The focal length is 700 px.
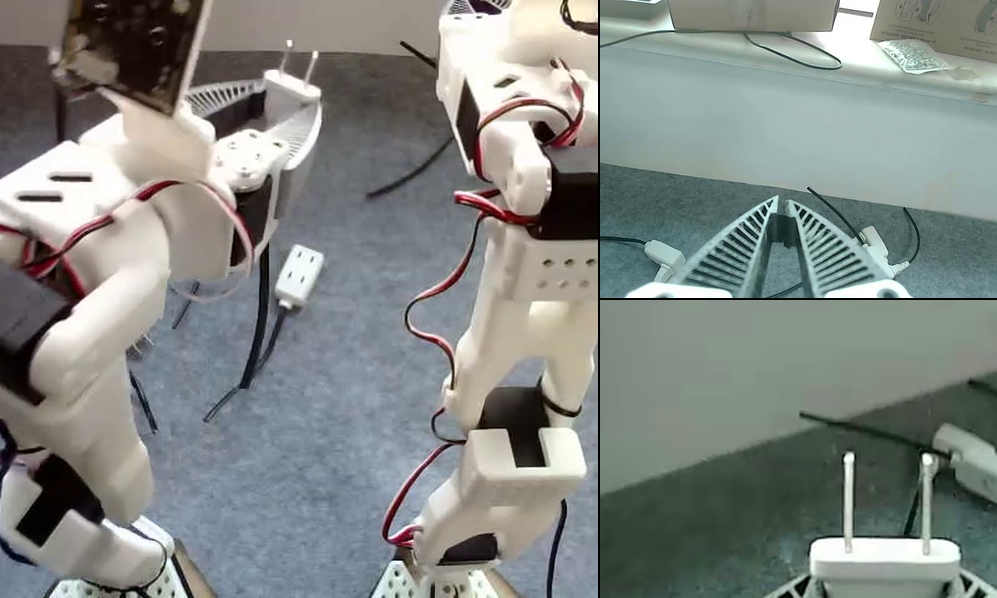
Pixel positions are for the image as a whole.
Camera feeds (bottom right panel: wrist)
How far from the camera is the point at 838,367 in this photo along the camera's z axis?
22.34 inches

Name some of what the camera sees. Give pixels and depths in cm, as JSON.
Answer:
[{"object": "wall", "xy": [695, 345], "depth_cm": 50.0}]

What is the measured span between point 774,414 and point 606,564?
171mm

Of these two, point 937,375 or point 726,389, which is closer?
point 726,389

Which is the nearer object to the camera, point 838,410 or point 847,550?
point 847,550

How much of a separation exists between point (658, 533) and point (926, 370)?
266 millimetres

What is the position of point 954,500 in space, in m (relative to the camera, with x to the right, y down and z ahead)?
(0.121, 0.040, 0.536)

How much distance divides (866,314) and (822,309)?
0.039 metres

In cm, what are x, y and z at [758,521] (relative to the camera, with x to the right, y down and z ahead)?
(-3.0, 5.4, 53.1)

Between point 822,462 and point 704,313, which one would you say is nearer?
point 704,313

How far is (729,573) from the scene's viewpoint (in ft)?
1.631

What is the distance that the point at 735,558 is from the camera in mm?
507

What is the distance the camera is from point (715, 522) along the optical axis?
532mm

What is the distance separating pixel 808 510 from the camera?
21.12 inches

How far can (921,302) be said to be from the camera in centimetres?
55.7

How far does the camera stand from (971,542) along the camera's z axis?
50.6 centimetres

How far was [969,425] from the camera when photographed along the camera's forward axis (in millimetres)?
599

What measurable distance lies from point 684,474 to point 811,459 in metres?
0.101
